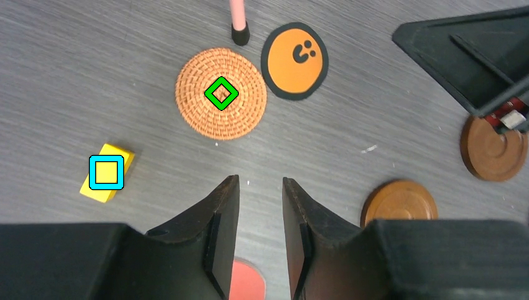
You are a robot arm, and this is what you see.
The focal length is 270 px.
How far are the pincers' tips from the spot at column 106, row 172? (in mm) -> Around 177 millimetres
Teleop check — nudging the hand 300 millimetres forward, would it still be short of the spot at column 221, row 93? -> No
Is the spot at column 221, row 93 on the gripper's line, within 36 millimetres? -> No
